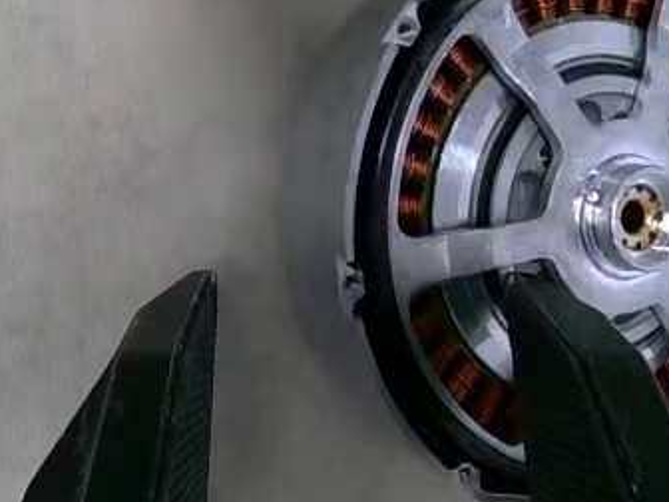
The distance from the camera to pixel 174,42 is 0.11 m.
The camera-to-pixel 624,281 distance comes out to 0.11 m.
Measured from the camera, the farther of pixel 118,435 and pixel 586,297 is pixel 586,297.
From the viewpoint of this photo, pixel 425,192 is 0.11 m away.
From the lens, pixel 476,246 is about 0.10 m away.
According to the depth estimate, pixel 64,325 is 0.10 m from the camera.
